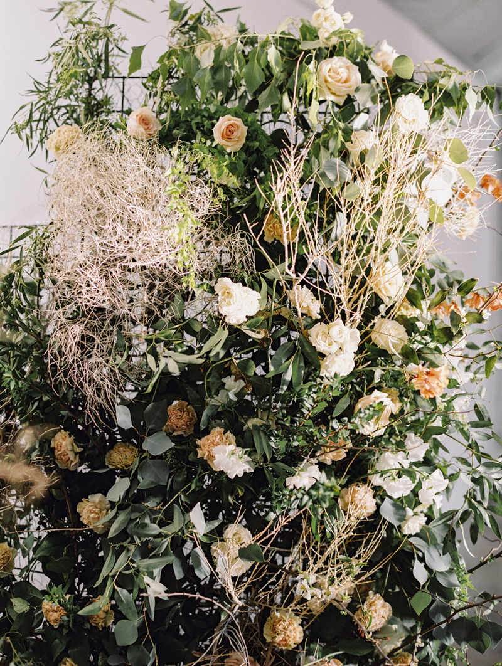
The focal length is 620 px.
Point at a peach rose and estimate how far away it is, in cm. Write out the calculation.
Pixel: (337, 79)
Edge pixels: (331, 100), (342, 57)
Size in pixels = sqrt((342 - 331)^2 + (100 - 57)^2) = 44 px
Physical size: about 8.0 cm
Depth = focal length * physical size / size in pixels = 620 * 8.0 / 44 = 112.7 cm
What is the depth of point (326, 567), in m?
1.100
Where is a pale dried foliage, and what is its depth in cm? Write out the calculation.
Pixel: (123, 254)
Edge pixels: (89, 411), (153, 142)
Size in pixels = sqrt((153 - 89)^2 + (411 - 142)^2) = 277 px
Physical size: about 50.2 cm
Depth = focal length * physical size / size in pixels = 620 * 50.2 / 277 = 112.4 cm
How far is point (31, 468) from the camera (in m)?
1.193
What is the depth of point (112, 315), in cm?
113.3
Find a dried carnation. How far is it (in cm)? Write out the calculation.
Pixel: (283, 629)
Edge pixels: (268, 616), (299, 644)
Size in pixels = sqrt((299 - 268)^2 + (644 - 616)^2) = 42 px
Physical size: about 7.0 cm
Depth = focal length * physical size / size in pixels = 620 * 7.0 / 42 = 103.3 cm
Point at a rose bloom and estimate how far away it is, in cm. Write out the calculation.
Pixel: (236, 301)
Edge pixels: (217, 281), (251, 315)
Size in pixels = sqrt((251 - 217)^2 + (315 - 281)^2) = 48 px
Physical size: about 7.9 cm
Depth = focal length * physical size / size in pixels = 620 * 7.9 / 48 = 102.0 cm
